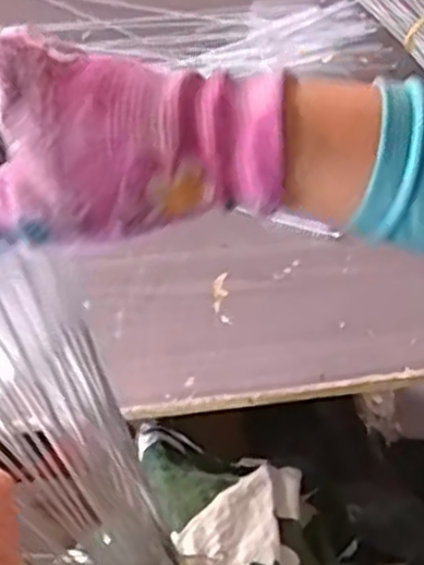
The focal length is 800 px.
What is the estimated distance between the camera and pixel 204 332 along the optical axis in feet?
1.61

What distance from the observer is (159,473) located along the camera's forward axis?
1.623 feet

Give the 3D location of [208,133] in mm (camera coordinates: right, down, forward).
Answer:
(-1, -46, 250)

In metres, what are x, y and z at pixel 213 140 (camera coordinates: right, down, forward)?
(0.001, -0.044, 0.250)

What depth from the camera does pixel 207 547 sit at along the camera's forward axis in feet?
1.44

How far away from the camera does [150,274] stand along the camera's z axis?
0.51 m

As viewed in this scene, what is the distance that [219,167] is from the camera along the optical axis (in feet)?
0.83

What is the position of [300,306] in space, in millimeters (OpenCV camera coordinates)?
(55, 15, 490)

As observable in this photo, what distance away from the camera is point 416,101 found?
26.0 cm

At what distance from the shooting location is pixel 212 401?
47.4cm

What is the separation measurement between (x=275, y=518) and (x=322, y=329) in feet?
0.37

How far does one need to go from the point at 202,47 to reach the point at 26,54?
1.049 feet

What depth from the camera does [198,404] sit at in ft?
1.56

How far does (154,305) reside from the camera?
502mm
